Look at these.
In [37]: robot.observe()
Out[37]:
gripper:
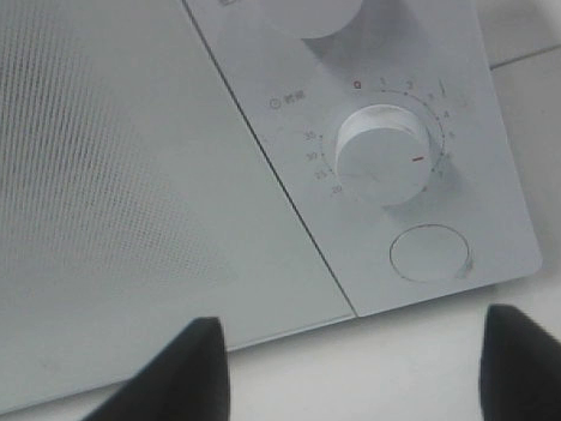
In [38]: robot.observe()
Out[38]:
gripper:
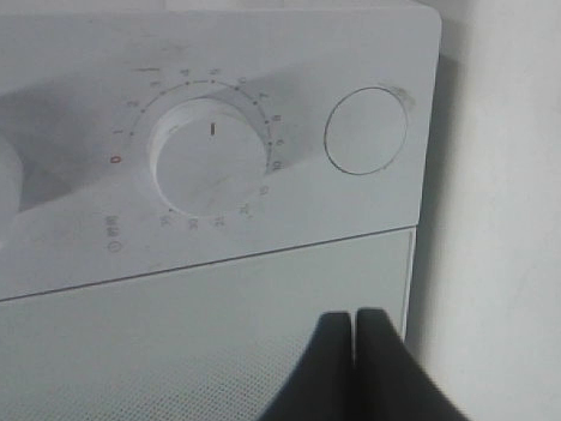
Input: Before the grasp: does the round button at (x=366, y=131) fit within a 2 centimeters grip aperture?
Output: No
